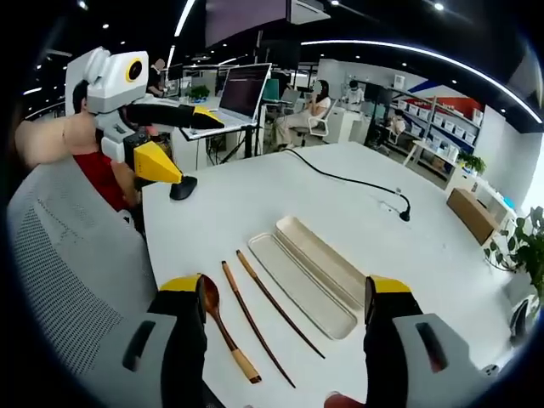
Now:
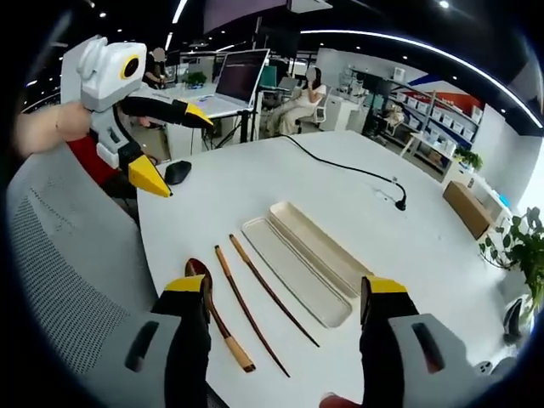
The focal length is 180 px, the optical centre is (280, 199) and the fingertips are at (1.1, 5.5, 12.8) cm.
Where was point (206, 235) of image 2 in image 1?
[213, 250]
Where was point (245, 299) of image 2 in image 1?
[252, 314]
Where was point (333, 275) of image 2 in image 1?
[339, 289]
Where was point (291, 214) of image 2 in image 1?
[298, 229]
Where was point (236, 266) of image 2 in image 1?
[243, 282]
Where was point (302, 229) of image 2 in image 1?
[308, 244]
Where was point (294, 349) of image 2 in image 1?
[300, 361]
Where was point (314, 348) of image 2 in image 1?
[319, 360]
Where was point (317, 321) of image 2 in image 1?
[323, 334]
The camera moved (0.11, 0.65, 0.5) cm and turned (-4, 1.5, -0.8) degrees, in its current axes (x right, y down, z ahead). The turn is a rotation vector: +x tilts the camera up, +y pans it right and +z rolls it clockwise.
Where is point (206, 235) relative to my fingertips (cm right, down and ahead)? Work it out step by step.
Same point in image 1: (213, 250)
Lens distortion: small
With the camera's turn undone = (213, 250) rotated by (4, -1.5, 0.8) degrees = (208, 236)
Shift in x = 208 - 206 = 2 px, too small to triangulate
Depth ~ 30.3 cm
Right of the camera ~ -13.4 cm
Down from the camera ~ 6.6 cm
From the fingertips = (right, down, depth) - fingertips = (-13.4, 6.6, 30.3) - (1.1, 5.5, 12.8) = (-14.5, 1.1, 17.5) cm
Between the fingers? no
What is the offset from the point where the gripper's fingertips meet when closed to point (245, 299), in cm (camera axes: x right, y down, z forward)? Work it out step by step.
Same point in image 1: (252, 314)
Lens distortion: too large to triangulate
Depth ~ 22.6 cm
Right of the camera ~ -5.0 cm
Down from the camera ~ 14.4 cm
From the fingertips = (right, down, depth) - fingertips = (-5.0, 14.4, 22.6) - (1.1, 5.5, 12.8) = (-6.1, 8.9, 9.8) cm
Between the fingers? no
